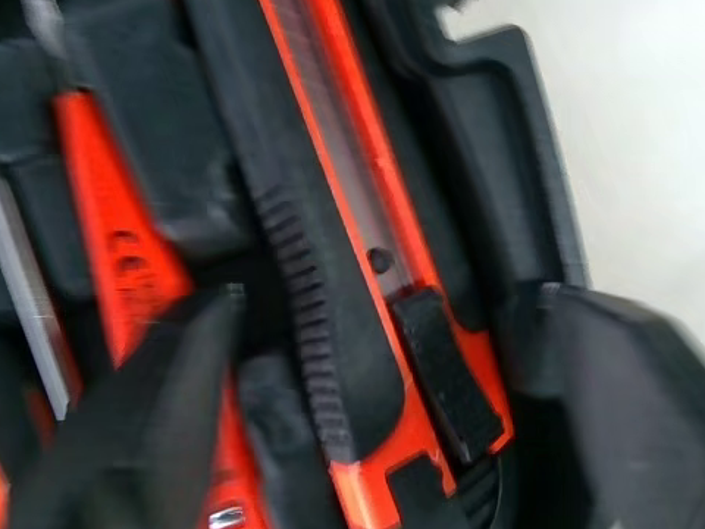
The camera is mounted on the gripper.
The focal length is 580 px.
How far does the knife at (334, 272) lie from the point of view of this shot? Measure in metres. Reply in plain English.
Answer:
In camera coordinates, the knife at (334, 272) has a depth of 0.094 m.
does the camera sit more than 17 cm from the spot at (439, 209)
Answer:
no
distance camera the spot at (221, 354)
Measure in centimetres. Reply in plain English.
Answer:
Measured from the camera, the spot at (221, 354) is 9.8 cm away.
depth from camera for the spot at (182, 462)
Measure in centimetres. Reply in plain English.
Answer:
The spot at (182, 462) appears at a camera distance of 7.5 cm.
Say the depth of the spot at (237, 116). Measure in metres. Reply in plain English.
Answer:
The spot at (237, 116) is at a depth of 0.098 m.
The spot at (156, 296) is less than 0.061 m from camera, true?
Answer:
no
